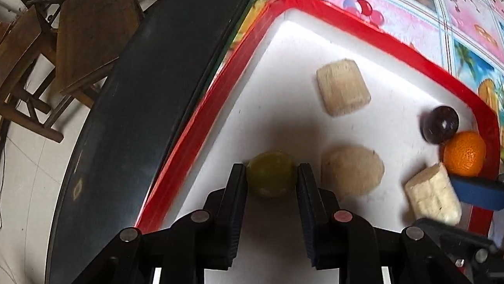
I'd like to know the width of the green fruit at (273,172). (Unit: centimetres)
roughly 2.4 centimetres

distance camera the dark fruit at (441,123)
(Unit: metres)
roughly 0.129 metres

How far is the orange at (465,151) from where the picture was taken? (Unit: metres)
roughly 0.119 metres

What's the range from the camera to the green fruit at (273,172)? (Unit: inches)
roughly 4.4 inches

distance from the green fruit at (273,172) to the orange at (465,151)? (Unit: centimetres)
roughly 12.8 centimetres

